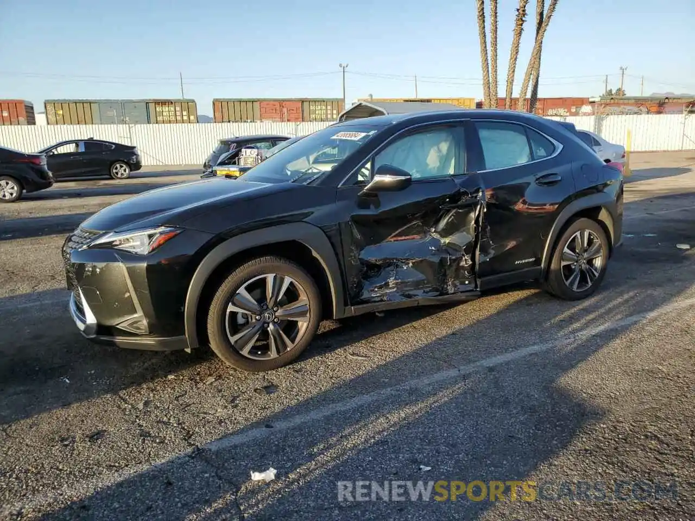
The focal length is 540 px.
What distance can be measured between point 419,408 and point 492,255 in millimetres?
1743

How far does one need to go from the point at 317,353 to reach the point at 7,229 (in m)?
8.15

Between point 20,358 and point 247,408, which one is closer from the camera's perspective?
point 247,408

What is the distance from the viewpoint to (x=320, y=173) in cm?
394

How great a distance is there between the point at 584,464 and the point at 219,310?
2245 millimetres

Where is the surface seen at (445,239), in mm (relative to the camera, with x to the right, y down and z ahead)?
(759, -162, 4156)

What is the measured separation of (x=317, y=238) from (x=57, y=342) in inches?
89.8

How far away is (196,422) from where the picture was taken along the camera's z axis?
120 inches

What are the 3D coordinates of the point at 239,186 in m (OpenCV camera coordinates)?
(-0.81, -0.55, 4.01)

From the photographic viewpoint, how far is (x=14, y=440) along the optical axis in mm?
2875

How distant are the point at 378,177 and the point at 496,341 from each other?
1590 mm

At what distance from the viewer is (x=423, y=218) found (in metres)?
4.05

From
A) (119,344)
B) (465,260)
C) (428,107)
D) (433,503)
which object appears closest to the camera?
(433,503)

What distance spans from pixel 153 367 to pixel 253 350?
750 millimetres

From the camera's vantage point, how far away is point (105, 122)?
38875mm

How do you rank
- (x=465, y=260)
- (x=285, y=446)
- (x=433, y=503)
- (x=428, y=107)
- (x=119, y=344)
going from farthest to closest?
(x=428, y=107)
(x=465, y=260)
(x=119, y=344)
(x=285, y=446)
(x=433, y=503)

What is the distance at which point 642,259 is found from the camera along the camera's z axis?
22.1ft

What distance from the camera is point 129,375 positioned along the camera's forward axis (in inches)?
144

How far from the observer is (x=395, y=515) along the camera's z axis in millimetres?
2275

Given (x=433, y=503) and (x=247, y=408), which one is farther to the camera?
(x=247, y=408)

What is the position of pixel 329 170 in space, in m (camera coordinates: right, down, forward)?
(-0.13, -0.66, 3.92)

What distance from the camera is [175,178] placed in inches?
828

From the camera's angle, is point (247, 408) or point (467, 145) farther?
point (467, 145)
